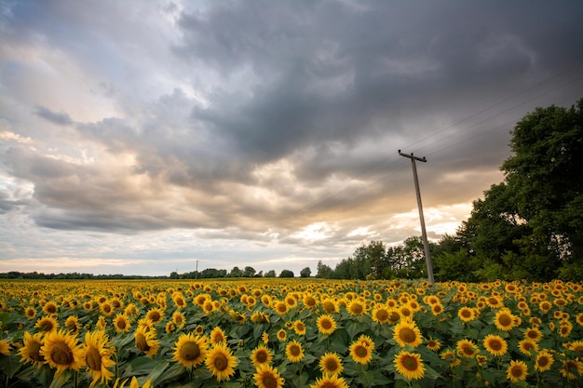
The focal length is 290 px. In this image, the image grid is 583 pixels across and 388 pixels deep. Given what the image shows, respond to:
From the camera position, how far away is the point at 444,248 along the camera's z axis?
64.7 metres

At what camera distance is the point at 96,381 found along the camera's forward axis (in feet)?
5.58

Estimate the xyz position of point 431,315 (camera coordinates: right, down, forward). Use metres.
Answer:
(2.48, 2.16, 5.19)

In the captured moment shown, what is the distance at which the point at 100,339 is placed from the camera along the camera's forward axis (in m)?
1.84

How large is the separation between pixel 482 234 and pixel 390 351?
1673 inches

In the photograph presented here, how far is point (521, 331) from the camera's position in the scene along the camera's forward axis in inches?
193

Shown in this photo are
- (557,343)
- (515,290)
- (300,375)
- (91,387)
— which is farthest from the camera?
(515,290)

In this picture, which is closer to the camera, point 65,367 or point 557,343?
point 65,367

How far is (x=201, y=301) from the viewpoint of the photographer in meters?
5.05

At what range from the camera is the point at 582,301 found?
6.85 m

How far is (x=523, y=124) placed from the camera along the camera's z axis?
87.0ft

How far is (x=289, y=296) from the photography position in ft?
16.8

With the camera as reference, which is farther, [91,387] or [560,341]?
[560,341]

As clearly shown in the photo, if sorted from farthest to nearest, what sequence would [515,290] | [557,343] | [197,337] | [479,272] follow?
1. [479,272]
2. [515,290]
3. [557,343]
4. [197,337]

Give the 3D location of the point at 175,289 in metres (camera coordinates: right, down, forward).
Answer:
(-3.35, 2.77, 8.47)

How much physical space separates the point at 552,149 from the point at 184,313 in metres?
30.3

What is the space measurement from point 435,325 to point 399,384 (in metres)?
2.38

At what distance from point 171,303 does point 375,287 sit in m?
6.79

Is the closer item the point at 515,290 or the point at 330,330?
the point at 330,330

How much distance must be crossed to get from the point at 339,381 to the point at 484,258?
4406 cm

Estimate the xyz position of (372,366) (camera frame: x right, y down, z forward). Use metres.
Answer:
(0.92, 1.97, 3.35)

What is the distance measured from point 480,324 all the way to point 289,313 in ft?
11.1

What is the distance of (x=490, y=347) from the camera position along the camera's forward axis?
168 inches
